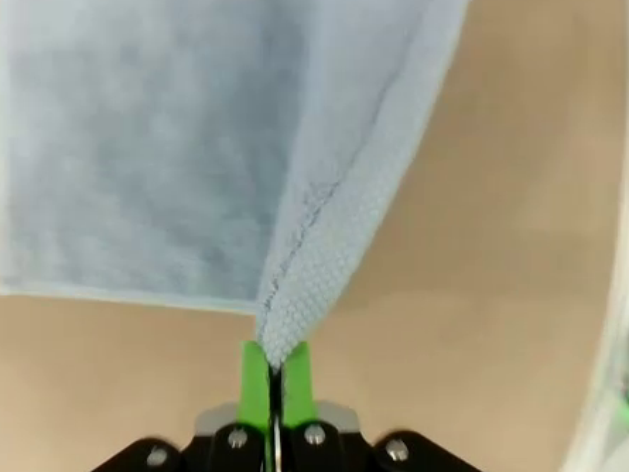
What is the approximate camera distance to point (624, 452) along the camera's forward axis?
1.475 ft

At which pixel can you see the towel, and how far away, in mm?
(180,102), 269 mm

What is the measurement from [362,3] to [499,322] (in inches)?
7.85

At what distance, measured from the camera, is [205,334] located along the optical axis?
0.29m

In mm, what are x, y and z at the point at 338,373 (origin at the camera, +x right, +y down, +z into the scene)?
(15, 82, 301)

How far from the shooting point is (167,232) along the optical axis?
11.13 inches

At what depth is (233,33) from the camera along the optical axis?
262 millimetres

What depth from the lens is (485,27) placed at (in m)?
0.26

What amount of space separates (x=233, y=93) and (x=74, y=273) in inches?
5.65

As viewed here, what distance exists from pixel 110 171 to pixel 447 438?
267 mm

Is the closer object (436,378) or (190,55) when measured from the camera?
(190,55)

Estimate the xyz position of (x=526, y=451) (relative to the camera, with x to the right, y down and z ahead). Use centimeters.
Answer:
(14.9, 14.8, 31.6)

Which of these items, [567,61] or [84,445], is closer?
[567,61]

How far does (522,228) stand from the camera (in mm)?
286

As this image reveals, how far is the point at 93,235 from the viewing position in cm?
28.3

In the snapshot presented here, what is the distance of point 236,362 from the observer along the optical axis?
299 millimetres

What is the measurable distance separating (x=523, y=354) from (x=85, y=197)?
0.929ft

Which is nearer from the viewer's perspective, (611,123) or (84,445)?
(611,123)
